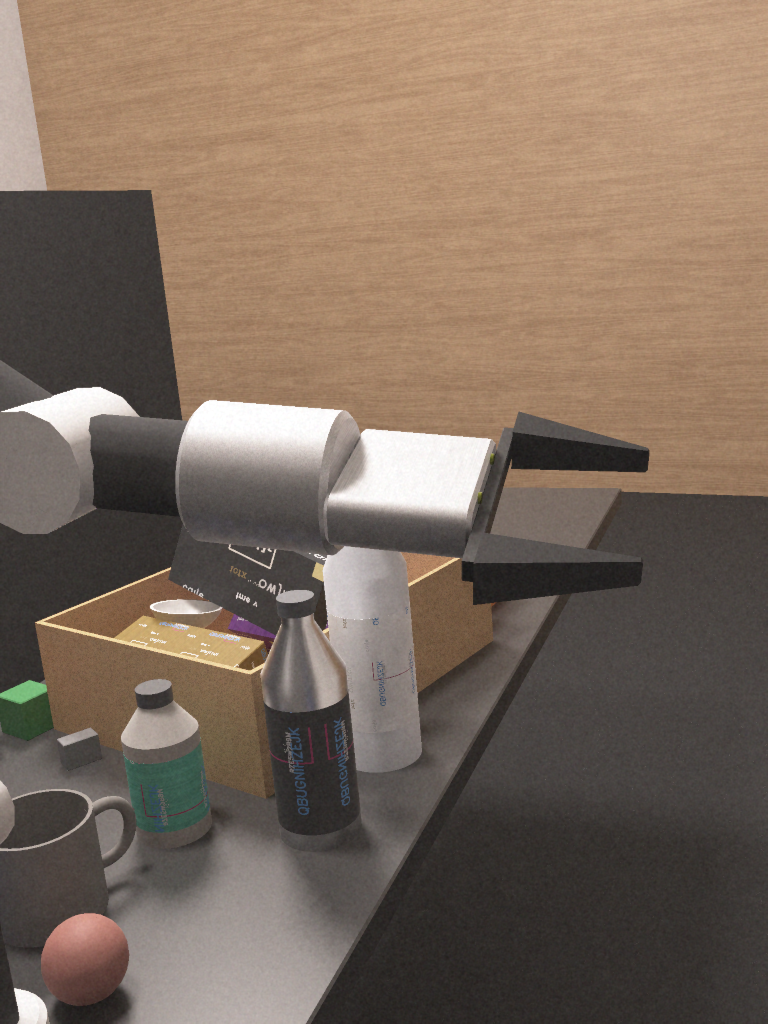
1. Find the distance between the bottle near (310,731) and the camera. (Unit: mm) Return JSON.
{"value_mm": 832}
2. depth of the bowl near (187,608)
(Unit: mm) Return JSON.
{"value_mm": 1168}
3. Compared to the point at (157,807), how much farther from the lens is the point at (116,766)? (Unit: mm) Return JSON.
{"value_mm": 157}
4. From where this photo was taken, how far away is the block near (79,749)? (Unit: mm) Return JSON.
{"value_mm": 1031}
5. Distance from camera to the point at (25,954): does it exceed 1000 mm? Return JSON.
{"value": false}
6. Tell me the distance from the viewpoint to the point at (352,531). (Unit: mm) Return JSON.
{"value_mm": 440}
